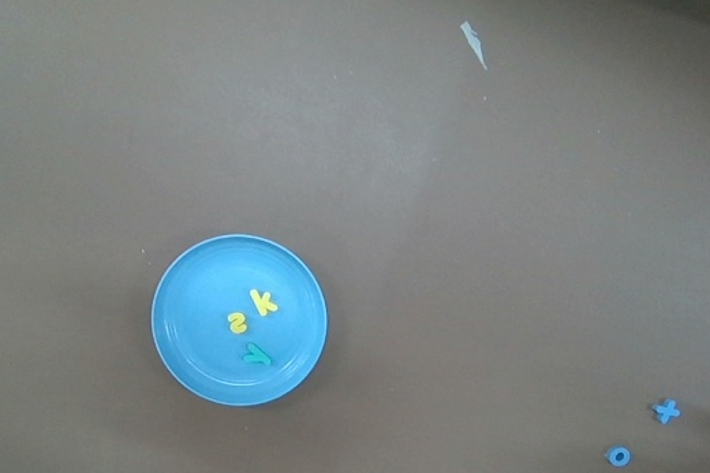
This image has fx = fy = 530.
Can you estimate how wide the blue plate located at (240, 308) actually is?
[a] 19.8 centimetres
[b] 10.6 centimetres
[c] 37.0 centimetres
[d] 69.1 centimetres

a

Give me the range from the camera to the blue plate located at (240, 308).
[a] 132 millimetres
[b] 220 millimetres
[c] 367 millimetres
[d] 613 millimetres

d

